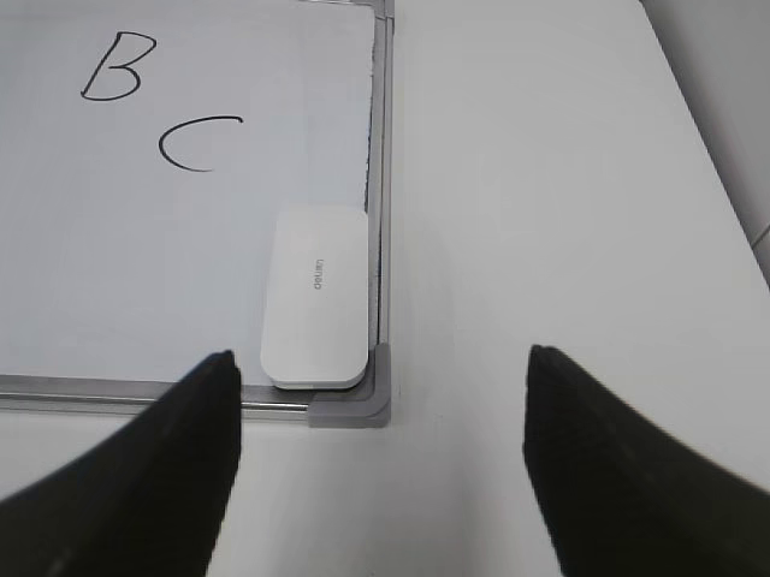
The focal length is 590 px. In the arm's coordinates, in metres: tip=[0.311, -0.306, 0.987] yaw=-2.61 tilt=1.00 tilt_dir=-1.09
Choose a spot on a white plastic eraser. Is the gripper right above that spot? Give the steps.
White plastic eraser: pixel (315, 298)
Spot straight below the gripper: (341, 548)
Error right in the image ≈ -0.020 m
Error up in the image ≈ 0.142 m
Image right, in the arm's axes = (cos(yaw), sin(yaw)) = (cos(-2.61), sin(-2.61)) = (-0.862, -0.507)
Image up, in the arm's axes = (-sin(yaw), cos(yaw)) = (0.507, -0.862)
Move = error right · image right + error up · image up = -0.020 · (-0.862, -0.507) + 0.142 · (0.507, -0.862) = (0.089, -0.112) m
New position = tip + move = (0.311, -0.306) + (0.089, -0.112) = (0.400, -0.418) m
Distance to move = √(0.089² + (-0.112)²) = 0.143 m
Lined up (within 0.02 m)? 0.143 ≥ 0.02, so no
